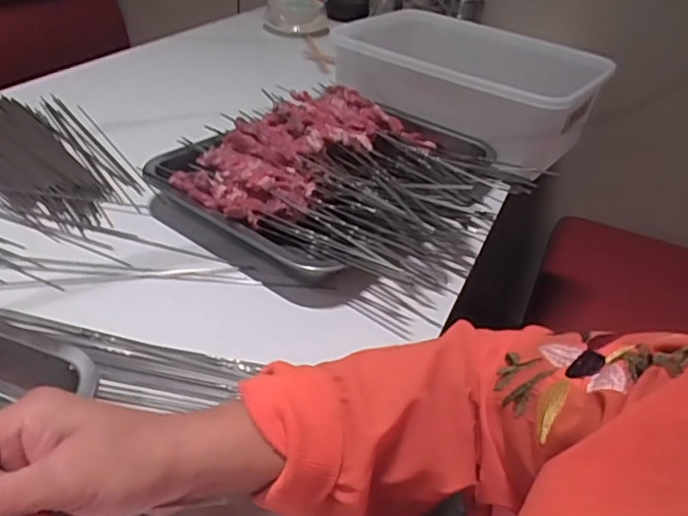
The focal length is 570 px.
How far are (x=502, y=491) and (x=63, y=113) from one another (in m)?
0.732

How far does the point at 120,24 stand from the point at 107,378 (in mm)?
1674

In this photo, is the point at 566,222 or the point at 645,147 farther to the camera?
the point at 566,222

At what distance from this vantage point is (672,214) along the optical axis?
1.318 metres

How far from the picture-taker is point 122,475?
25.1 cm

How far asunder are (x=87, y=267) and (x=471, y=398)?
1.181ft

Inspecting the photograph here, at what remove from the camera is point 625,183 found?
1.218 meters

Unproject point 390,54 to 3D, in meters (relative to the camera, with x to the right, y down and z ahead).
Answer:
(0.063, -0.273, 0.759)

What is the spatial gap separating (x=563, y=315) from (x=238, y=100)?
868 millimetres

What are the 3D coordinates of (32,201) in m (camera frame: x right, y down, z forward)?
(-0.321, -0.058, 0.582)

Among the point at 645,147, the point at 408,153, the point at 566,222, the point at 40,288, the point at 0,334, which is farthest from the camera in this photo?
the point at 566,222

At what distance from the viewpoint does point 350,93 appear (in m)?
0.706

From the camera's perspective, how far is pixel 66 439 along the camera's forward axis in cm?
24.8

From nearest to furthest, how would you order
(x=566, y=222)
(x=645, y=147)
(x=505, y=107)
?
(x=505, y=107) → (x=645, y=147) → (x=566, y=222)

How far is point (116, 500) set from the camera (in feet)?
0.818

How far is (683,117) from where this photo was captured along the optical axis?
3.485 ft

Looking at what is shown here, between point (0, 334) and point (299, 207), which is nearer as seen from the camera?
point (0, 334)

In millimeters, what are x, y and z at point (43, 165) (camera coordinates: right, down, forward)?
(-338, -104, 637)

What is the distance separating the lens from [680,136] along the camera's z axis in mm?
1112

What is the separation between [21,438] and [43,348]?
13.0 cm

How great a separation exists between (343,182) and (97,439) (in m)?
0.365

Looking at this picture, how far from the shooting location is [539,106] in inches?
26.73

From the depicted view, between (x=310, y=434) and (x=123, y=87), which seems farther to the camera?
(x=123, y=87)
